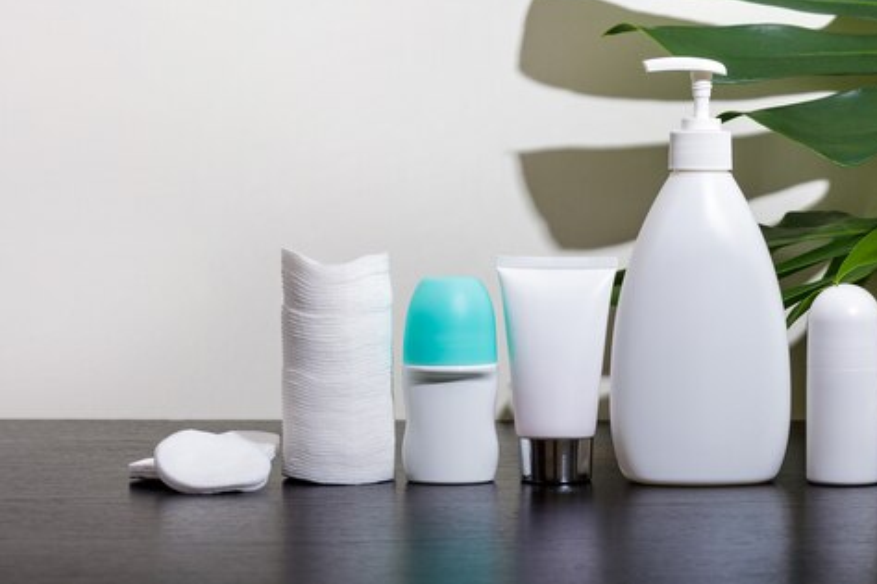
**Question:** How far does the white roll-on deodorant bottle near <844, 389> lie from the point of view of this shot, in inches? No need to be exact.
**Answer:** 44 in.

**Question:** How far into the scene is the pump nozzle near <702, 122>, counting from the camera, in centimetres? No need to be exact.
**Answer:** 113 cm.

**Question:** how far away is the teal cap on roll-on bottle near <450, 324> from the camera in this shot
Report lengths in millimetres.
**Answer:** 1089 mm.

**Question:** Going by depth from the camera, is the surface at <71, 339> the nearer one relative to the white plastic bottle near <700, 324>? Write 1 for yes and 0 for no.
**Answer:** 0

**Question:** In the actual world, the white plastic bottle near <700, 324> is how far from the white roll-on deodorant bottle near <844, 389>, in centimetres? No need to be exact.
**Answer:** 8 cm.

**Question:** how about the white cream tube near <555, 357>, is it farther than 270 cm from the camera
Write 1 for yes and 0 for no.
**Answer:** 0

